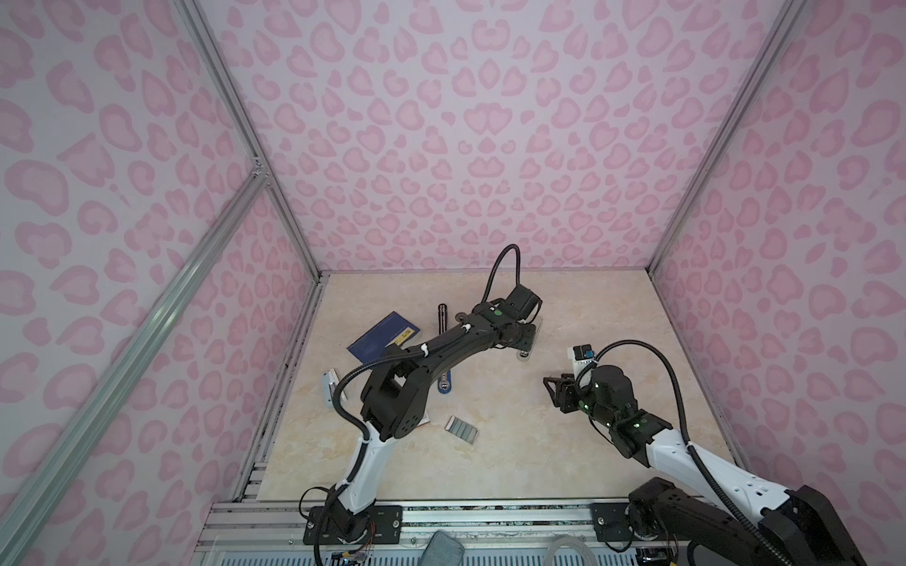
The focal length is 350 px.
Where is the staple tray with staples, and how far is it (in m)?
(457, 426), 0.884 m
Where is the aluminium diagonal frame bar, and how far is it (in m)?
(254, 186), 0.876 m
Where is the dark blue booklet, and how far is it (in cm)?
(398, 330), 106.1 cm
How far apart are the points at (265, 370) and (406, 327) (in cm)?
40.5
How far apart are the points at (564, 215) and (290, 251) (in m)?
0.868
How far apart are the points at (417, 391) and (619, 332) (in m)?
0.784
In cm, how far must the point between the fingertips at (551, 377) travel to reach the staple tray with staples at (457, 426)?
26.6
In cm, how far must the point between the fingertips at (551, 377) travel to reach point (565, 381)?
9.0
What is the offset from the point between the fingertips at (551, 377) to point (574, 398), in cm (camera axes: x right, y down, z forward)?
2.4, 2.1, -10.6
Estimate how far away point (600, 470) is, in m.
0.827
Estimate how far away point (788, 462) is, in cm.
77.8
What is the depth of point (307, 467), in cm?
82.6
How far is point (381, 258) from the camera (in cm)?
121.9
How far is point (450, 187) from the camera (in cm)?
102.3
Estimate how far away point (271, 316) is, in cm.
101.5
